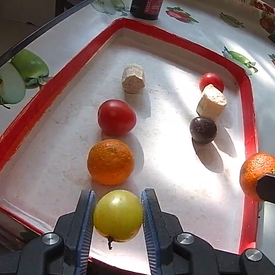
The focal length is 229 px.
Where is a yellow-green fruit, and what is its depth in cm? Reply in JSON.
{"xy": [117, 215], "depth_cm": 10.7}
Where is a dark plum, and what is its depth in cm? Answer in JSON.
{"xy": [202, 129], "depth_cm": 20.9}
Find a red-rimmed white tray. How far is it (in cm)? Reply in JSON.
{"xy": [180, 41], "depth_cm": 30.4}
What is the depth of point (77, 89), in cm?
23.9
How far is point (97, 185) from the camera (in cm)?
17.8
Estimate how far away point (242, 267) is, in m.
0.063
